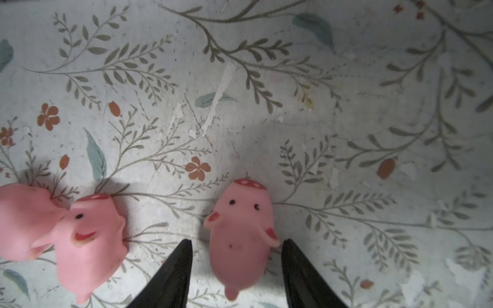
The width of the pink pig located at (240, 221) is 3 centimeters.
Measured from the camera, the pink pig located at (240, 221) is 7 centimeters away.
